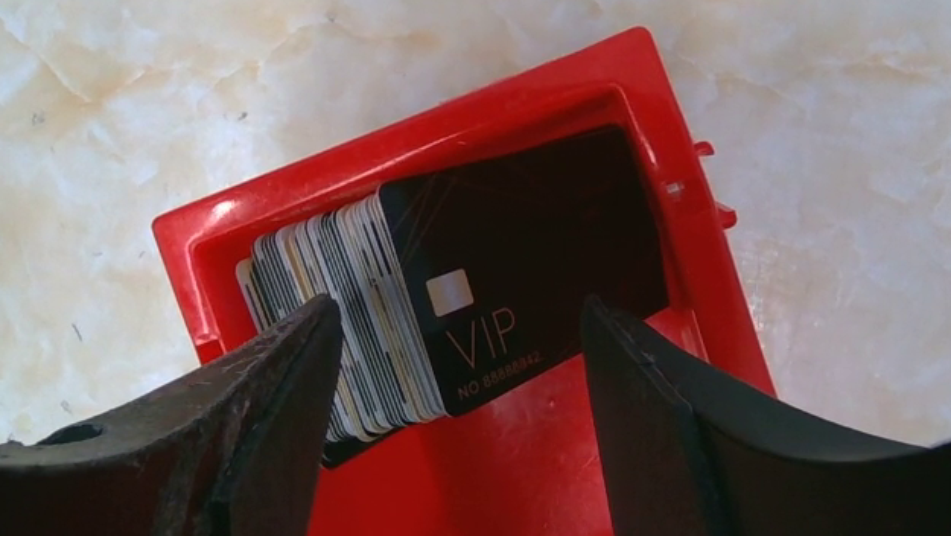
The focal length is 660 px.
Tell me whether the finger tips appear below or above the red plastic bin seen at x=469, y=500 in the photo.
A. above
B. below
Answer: A
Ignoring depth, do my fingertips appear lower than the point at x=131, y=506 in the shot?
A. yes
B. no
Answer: B
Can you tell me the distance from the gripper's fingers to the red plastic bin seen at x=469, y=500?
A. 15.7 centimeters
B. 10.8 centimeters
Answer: B
